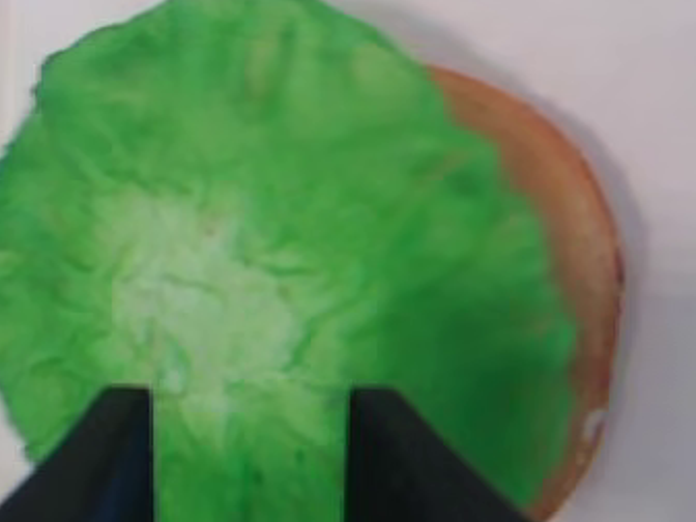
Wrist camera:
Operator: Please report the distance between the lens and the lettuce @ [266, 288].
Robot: 19.2 cm
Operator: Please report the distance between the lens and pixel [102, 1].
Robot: 21.7 cm
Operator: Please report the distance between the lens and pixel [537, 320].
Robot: 17.5 cm
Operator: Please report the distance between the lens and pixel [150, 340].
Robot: 20.0 cm
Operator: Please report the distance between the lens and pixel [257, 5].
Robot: 18.0 cm
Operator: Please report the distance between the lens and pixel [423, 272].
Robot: 17.9 cm
